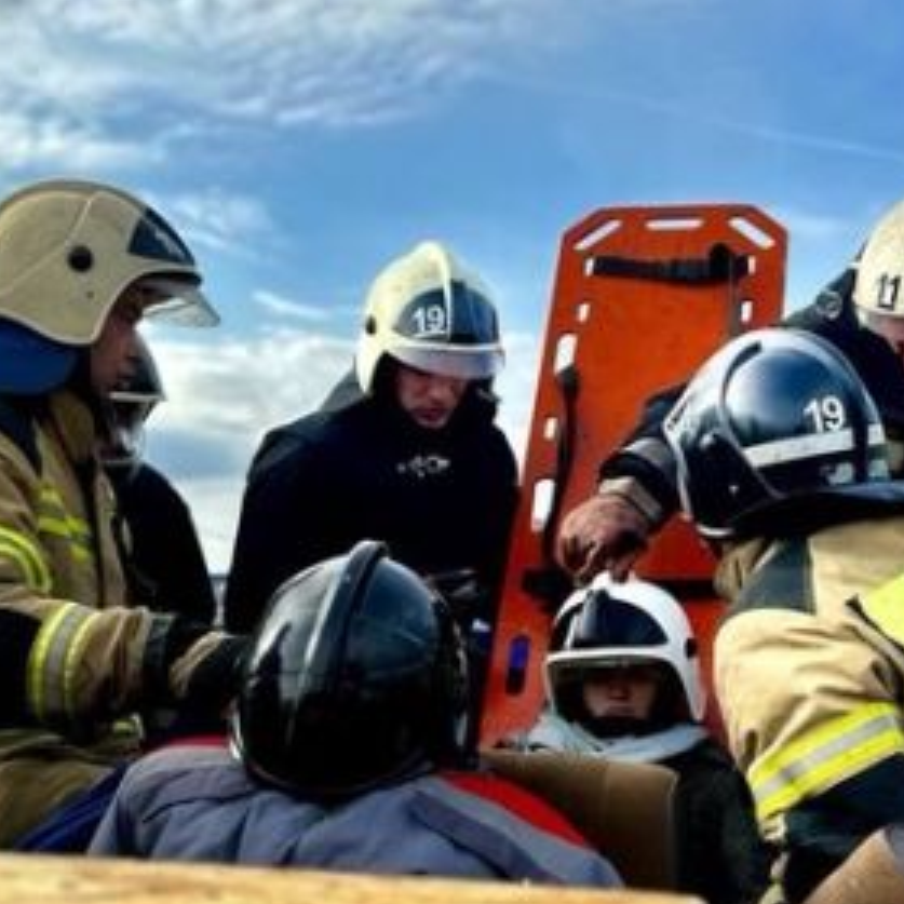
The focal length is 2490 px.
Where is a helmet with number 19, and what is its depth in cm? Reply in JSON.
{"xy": [779, 439], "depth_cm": 315.9}
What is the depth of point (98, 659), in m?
3.001
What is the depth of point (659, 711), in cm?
416.6
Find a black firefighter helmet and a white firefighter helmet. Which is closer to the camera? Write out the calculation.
Black firefighter helmet: pixel (351, 682), depth ≈ 270.9 cm
White firefighter helmet: pixel (79, 260), depth ≈ 349.1 cm
Compare the depths: 270.9 < 349.1
Closer to the camera: black firefighter helmet
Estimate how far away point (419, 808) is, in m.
2.644
